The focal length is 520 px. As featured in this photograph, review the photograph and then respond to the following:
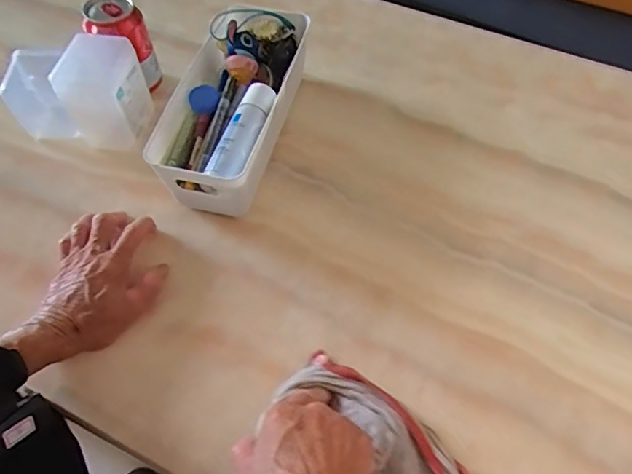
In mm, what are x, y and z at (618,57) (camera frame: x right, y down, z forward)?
(733, -436, 1222)

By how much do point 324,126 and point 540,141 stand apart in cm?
25.3

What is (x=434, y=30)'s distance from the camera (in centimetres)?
73.0

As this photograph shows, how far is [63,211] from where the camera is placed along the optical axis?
574 mm

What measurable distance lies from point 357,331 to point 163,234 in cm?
22.1

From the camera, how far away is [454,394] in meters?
0.439

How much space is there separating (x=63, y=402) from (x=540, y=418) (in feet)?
1.340

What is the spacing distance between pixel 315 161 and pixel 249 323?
217 mm

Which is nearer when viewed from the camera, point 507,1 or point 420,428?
point 420,428

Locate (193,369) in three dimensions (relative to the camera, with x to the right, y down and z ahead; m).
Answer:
(-0.107, 0.115, 0.454)

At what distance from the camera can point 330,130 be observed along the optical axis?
0.609 metres

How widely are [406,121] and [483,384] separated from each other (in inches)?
12.65

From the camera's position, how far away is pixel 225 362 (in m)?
0.458

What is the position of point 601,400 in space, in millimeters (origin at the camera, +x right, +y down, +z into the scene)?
(242, 138, 433)

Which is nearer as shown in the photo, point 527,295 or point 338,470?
point 338,470

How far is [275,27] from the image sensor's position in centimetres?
60.5

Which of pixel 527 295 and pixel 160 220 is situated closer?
pixel 527 295

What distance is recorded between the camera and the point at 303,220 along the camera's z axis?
0.540 meters

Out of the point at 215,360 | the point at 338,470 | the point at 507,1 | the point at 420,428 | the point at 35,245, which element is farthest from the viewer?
the point at 507,1

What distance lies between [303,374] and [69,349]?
20.3cm

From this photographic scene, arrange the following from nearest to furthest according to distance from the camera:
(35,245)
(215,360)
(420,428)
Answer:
(420,428) → (215,360) → (35,245)

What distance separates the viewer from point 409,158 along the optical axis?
59.1 centimetres

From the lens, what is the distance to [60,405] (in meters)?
0.459
